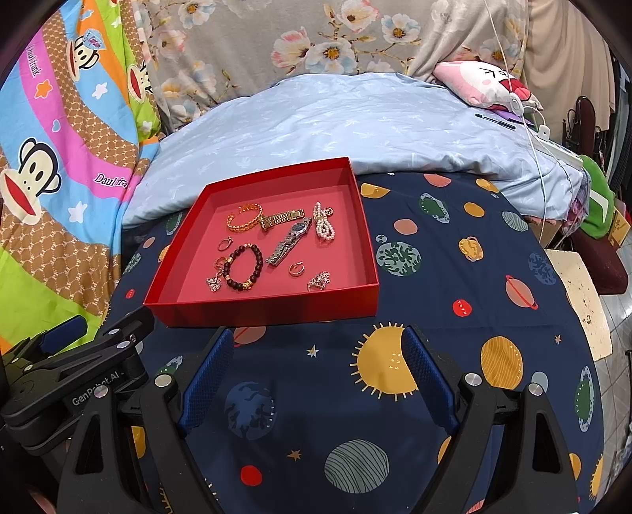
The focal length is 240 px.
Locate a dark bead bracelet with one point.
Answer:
(242, 266)

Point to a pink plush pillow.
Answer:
(486, 85)

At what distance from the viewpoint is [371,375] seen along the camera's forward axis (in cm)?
18.7

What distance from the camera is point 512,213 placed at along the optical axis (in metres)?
0.28

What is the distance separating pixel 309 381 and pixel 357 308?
0.08 m

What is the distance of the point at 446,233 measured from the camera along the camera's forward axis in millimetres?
275

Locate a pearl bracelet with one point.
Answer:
(324, 225)

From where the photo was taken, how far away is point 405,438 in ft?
0.48

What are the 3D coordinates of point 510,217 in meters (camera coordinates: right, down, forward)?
(0.289, -0.074, 0.279)

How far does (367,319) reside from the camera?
0.22m

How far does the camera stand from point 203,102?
884 millimetres

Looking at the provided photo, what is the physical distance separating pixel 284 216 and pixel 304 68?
91.8 cm

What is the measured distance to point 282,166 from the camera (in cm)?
35.2

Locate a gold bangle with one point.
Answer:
[244,217]

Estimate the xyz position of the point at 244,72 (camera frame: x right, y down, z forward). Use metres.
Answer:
(-0.323, -0.852, 0.792)

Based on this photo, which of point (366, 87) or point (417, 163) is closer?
point (417, 163)

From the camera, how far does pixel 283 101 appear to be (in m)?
0.75

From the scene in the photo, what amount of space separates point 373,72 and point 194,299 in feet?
3.71

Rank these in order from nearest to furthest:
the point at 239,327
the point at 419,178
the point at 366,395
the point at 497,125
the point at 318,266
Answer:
the point at 366,395 → the point at 239,327 → the point at 318,266 → the point at 419,178 → the point at 497,125

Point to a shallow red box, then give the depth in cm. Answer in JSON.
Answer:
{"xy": [268, 308], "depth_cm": 20.7}

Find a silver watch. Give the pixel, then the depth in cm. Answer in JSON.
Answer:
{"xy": [290, 240], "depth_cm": 30.0}

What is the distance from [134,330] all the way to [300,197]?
0.31 metres

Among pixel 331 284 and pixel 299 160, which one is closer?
pixel 331 284
